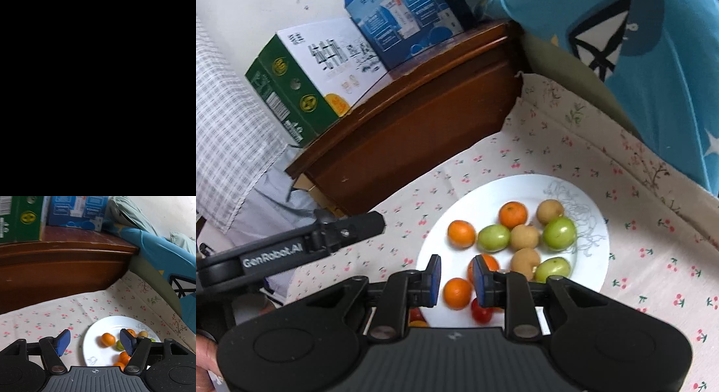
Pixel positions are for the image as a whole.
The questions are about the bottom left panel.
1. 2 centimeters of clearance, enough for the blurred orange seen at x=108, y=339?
Nope.
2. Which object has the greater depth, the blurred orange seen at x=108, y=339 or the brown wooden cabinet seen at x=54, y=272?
The brown wooden cabinet.
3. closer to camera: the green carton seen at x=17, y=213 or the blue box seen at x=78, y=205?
The green carton.
